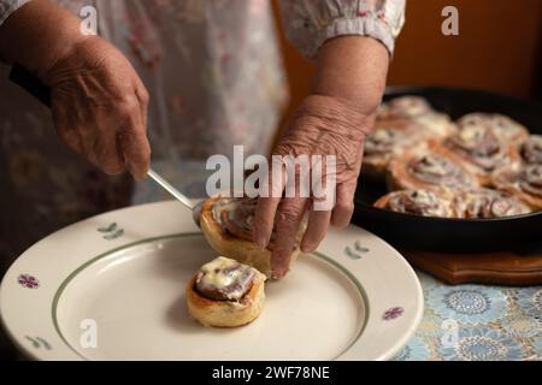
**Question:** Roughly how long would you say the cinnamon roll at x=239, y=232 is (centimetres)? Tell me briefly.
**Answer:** The overall length of the cinnamon roll at x=239, y=232 works out to 7.6 cm.

